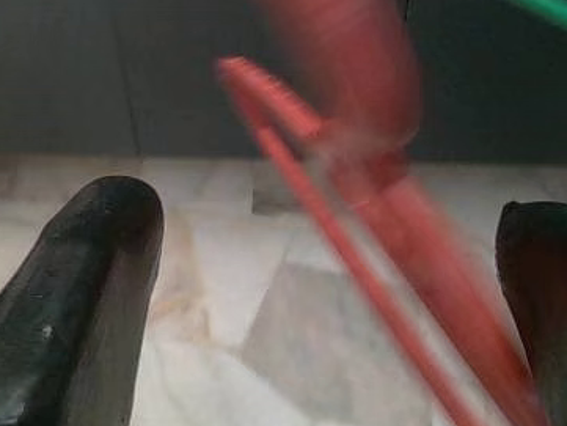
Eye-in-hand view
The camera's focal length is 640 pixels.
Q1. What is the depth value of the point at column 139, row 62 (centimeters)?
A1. approx. 85.5 cm

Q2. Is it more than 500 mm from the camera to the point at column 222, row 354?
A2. yes

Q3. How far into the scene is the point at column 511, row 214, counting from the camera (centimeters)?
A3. approx. 9.8 cm

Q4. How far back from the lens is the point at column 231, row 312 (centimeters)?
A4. approx. 104.1 cm

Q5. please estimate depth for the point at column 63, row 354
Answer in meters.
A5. approx. 0.062 m

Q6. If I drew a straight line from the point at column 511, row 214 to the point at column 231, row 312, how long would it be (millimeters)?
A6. approx. 963 mm

